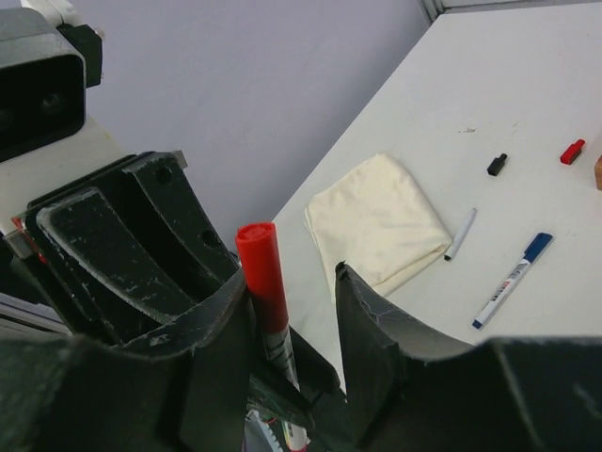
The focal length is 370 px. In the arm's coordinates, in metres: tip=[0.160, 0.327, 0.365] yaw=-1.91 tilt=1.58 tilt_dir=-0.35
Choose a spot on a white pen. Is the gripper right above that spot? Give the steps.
White pen: at (467, 223)
Where the gripper would land: (508, 422)
Offset right in the image ≈ 0.031 m (measured in the arm's xy plane; from this camera angle, the point appears left of the landing spot)
Offset up in the image ≈ 0.241 m
Image right, in the arm's axes = (cos(yaw), sin(yaw)) = (cos(-1.91), sin(-1.91)) = (-0.333, -0.943)
Image up, in the arm's axes = (-sin(yaw), cos(yaw)) = (0.943, -0.333)
Move = offset right × image right + offset up × image up = 0.031 × (-0.333, -0.943) + 0.241 × (0.943, -0.333) = (0.217, -0.109) m
Goal = tip + move = (0.160, 0.327) + (0.217, -0.109) = (0.377, 0.218) m
Distance to move = √(0.217² + (-0.109)²) = 0.243 m
Lined up (within 0.02 m)? 0.243 ≥ 0.02, so no
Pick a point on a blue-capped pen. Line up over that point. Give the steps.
Blue-capped pen: at (542, 239)
Where the gripper would land: (508, 422)
Offset right in the image ≈ 0.101 m
Offset up in the image ≈ 0.179 m
Image right, in the arm's axes = (cos(yaw), sin(yaw)) = (cos(-1.91), sin(-1.91)) = (-0.333, -0.943)
Image up, in the arm's axes = (-sin(yaw), cos(yaw)) = (0.943, -0.333)
Move = offset right × image right + offset up × image up = 0.101 × (-0.333, -0.943) + 0.179 × (0.943, -0.333) = (0.135, -0.155) m
Goal = tip + move = (0.160, 0.327) + (0.135, -0.155) = (0.295, 0.172) m
Distance to move = √(0.135² + (-0.155)²) = 0.206 m
Lined up before the move (within 0.02 m)? 0.206 ≥ 0.02, so no
